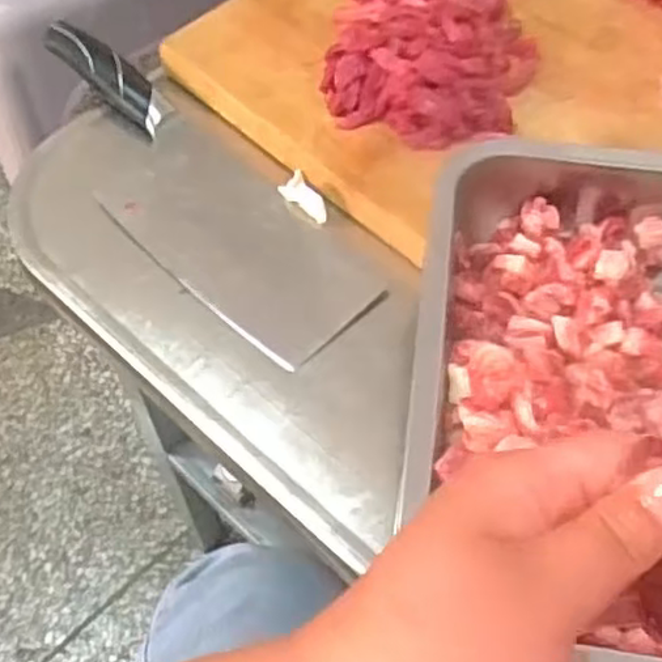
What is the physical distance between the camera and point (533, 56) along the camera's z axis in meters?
0.53

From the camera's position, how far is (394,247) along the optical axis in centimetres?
47.5

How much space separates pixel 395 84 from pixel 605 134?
0.406ft

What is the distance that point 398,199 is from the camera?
473mm

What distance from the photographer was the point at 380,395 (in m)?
0.43

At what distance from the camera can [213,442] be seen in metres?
0.42

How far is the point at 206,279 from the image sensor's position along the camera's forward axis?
18.49 inches

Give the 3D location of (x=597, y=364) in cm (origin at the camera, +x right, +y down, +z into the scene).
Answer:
(11.8, 1.5, 38.2)

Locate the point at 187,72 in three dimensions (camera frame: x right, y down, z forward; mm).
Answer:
(-92, -166, 536)

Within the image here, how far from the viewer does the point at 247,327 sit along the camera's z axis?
456mm

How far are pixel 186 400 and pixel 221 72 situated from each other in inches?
8.61

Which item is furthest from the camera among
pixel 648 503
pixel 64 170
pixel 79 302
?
pixel 64 170

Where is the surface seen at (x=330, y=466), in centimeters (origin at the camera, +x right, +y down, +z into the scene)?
(-0.1, 6.6, 41.0)

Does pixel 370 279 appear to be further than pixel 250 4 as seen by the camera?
No

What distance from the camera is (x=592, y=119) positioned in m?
0.50

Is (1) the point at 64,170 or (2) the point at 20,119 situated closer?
(1) the point at 64,170

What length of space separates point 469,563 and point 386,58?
0.37 m

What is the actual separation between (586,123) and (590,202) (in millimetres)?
67

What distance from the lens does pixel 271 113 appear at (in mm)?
510

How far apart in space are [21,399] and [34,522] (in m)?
0.16

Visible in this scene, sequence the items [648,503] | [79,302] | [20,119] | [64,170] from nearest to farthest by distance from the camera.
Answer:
[648,503] < [79,302] < [64,170] < [20,119]

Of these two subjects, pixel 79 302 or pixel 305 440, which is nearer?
pixel 305 440

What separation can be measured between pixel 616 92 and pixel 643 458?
1.195 ft
